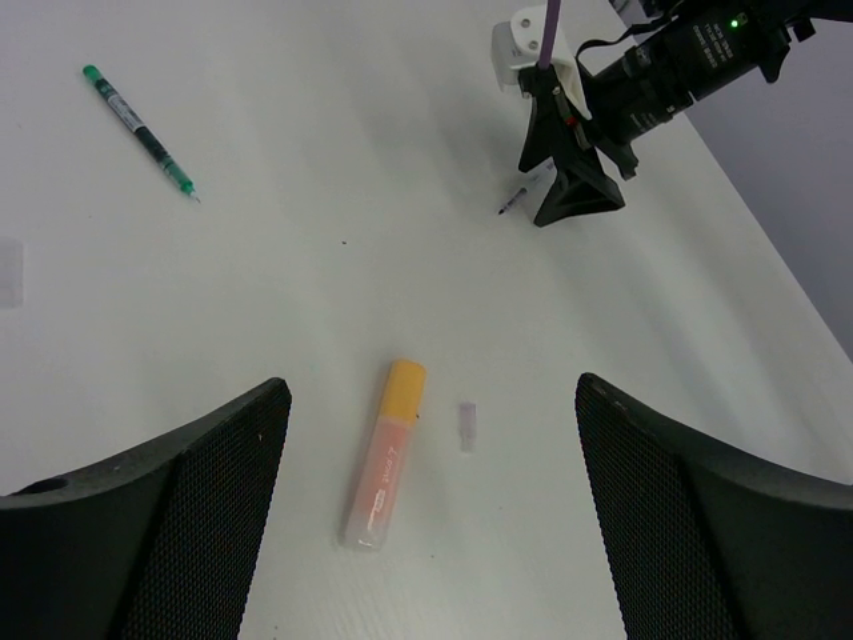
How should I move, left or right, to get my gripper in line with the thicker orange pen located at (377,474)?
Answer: left
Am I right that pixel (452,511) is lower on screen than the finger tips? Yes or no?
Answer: yes
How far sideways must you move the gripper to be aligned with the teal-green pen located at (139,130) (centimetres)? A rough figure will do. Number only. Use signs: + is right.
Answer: -20
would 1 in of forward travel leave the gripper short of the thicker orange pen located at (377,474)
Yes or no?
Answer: yes
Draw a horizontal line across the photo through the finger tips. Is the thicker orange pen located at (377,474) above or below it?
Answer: below
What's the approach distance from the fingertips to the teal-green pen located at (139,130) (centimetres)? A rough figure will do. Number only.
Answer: 24
